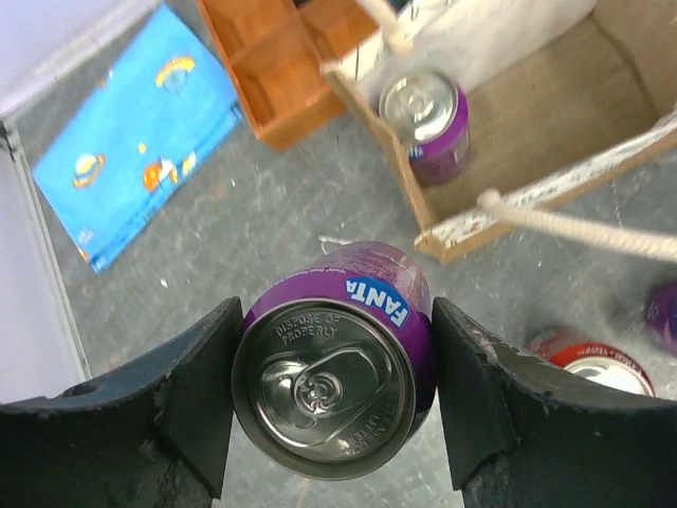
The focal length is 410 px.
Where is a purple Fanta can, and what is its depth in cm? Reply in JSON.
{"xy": [349, 349], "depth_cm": 11.2}
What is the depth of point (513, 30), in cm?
32.2
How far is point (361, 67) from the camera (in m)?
0.267
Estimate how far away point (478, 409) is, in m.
0.093
